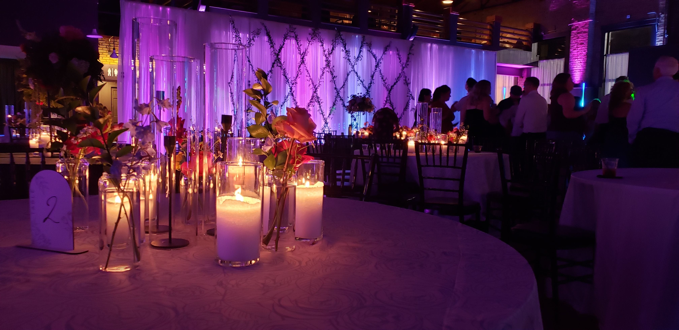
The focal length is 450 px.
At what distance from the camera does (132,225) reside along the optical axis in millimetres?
797

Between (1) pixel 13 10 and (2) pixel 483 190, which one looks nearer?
(2) pixel 483 190

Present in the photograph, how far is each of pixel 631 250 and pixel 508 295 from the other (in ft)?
5.98

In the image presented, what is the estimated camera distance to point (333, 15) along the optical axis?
1338 cm

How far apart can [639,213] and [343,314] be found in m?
2.01

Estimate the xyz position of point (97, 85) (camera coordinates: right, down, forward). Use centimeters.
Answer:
(-50, -16, 93)

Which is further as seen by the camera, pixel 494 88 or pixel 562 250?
pixel 494 88

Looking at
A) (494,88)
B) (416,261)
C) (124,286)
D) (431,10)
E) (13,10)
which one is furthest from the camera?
(431,10)

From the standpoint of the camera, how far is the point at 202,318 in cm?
58

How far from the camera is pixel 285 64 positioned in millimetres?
9602

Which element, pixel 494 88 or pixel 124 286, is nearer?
pixel 124 286

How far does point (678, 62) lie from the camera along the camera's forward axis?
4066 mm

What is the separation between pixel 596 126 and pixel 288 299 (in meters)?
6.66

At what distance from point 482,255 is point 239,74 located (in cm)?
60

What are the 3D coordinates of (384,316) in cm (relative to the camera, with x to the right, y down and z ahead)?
(6, 20, 61)

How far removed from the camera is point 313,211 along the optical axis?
1.01 metres

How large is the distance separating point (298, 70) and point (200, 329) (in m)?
9.48

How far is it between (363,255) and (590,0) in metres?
13.3

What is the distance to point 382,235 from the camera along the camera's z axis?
1.07 metres

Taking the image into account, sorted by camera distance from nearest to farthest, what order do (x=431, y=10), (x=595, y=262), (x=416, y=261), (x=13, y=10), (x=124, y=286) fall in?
(x=124, y=286), (x=416, y=261), (x=595, y=262), (x=13, y=10), (x=431, y=10)

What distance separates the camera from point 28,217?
1.19m

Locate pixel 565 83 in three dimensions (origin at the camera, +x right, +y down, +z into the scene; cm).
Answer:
(267, -96, 532)

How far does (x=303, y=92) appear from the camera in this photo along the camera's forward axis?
9867mm
